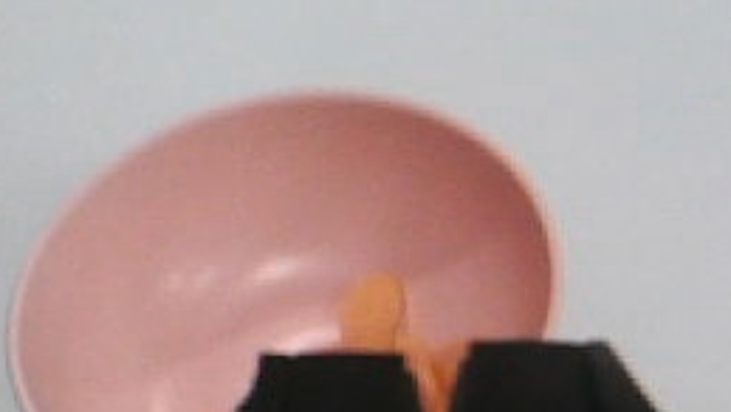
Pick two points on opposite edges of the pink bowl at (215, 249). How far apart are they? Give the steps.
Physical span ≈ 14.1 cm
Edges: (24, 402), (505, 158)
Span in the image = sqrt((505 - 24)^2 + (402 - 158)^2) = 539 px
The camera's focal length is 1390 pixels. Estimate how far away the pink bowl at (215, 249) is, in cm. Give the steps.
Distance = focal length * physical span / span in the image = 1390 * 14.1 / 539 = 36.4 cm
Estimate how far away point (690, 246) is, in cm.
40.9
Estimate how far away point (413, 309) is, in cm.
39.2
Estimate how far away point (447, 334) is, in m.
0.383
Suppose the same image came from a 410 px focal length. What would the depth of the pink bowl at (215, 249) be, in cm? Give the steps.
Distance = focal length * physical span / span in the image = 410 * 14.1 / 539 = 10.7 cm
